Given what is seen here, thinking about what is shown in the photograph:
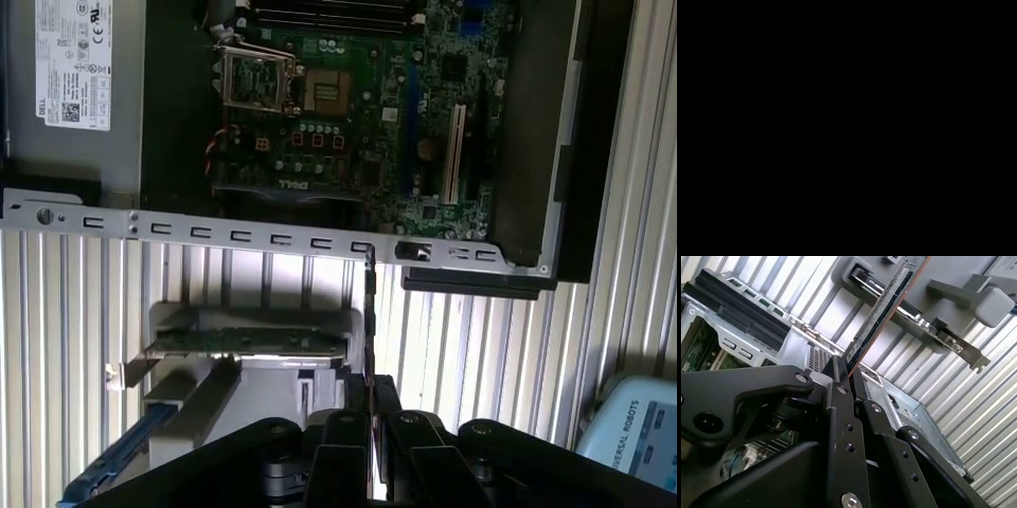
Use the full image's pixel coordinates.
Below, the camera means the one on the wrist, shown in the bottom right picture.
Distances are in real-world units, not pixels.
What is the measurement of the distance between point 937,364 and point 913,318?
0.142 m

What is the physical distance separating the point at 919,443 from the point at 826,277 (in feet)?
0.990

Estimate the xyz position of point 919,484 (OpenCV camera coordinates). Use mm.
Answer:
(21, 30, 81)

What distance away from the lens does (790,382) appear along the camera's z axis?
0.328 feet

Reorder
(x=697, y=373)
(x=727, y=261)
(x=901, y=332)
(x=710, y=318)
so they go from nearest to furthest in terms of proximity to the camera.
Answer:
(x=697, y=373), (x=710, y=318), (x=727, y=261), (x=901, y=332)

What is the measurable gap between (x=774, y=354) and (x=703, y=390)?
162mm

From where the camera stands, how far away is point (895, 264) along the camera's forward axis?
0.336 metres

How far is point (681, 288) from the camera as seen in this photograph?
0.210m

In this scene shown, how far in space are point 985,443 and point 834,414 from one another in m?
0.502

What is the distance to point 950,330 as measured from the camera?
14.49 inches

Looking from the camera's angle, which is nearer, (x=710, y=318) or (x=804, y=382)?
(x=804, y=382)

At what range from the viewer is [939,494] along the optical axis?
98mm

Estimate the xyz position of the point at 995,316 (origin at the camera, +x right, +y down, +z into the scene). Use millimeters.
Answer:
(136, -60, 259)

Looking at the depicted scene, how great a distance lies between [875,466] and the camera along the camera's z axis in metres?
0.091

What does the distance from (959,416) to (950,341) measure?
190 millimetres

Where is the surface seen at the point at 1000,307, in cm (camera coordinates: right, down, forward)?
(13.9, -6.8, 25.6)

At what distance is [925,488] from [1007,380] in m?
0.449

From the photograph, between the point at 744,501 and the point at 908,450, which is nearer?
the point at 744,501

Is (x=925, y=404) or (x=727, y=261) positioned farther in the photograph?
(x=925, y=404)

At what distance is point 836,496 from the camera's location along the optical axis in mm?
63

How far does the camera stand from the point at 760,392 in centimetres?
8.7

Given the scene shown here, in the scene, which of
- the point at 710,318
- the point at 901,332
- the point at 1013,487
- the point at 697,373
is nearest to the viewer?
the point at 697,373

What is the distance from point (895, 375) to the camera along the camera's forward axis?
1.425ft
